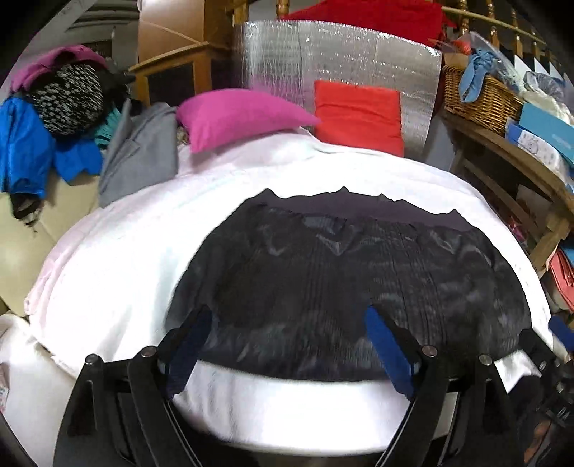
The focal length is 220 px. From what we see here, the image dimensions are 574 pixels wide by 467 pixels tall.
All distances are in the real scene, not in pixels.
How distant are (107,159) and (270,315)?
675 mm

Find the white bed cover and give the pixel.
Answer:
[118,259]

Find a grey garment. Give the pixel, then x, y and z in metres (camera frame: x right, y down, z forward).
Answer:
(140, 147), at (-0.463, -0.313, 0.532)

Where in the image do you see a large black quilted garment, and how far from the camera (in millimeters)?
[352,280], 285 millimeters

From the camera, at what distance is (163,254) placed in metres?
0.34

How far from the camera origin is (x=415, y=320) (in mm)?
231

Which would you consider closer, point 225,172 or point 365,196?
point 365,196

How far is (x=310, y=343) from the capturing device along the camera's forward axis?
216mm

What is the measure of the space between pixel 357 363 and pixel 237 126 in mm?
570

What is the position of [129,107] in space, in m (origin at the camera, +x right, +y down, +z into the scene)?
(-0.545, -0.481, 0.502)

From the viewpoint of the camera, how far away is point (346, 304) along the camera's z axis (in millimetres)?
255

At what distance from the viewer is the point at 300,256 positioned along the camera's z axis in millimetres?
320

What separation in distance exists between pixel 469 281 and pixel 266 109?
0.63m

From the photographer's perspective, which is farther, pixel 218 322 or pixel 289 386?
pixel 218 322

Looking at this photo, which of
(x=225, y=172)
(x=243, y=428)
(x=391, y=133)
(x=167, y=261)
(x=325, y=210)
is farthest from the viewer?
(x=391, y=133)

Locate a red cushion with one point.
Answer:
(359, 115)

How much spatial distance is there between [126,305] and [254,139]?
55.3cm

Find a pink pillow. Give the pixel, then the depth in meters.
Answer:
[237, 119], 0.497 meters

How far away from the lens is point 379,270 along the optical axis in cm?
29.8

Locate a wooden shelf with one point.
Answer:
(528, 159)

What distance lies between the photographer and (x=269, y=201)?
423 mm

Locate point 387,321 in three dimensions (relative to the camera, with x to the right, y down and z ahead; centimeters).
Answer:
(4.9, 3.6, 9.5)

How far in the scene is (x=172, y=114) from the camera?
0.59 meters
